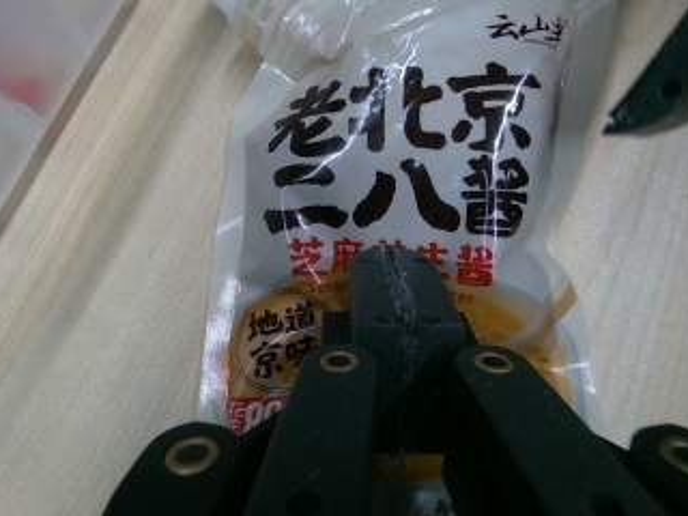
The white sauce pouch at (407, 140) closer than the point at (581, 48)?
yes
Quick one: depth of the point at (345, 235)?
roughly 10.1 centimeters
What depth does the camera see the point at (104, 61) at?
roughly 13.6 centimeters
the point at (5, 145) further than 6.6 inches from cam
no
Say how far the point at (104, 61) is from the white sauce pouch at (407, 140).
roughly 9.8 centimeters
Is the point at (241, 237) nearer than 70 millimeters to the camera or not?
no
